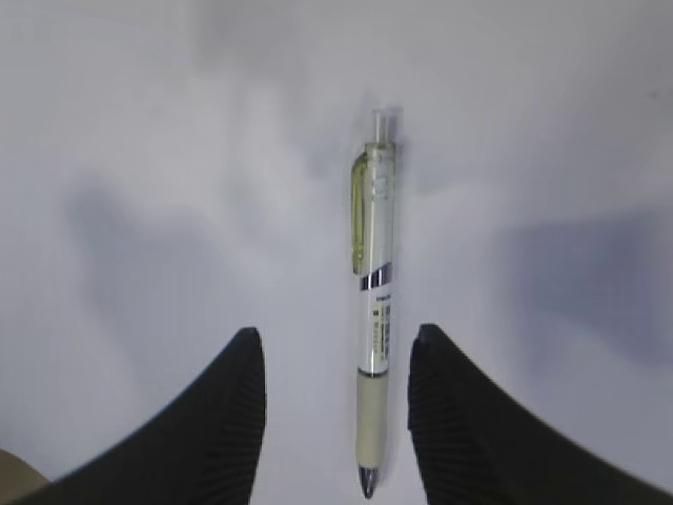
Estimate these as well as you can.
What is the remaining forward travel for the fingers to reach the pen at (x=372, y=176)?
approximately 7.0 cm
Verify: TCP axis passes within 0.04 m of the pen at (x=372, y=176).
yep
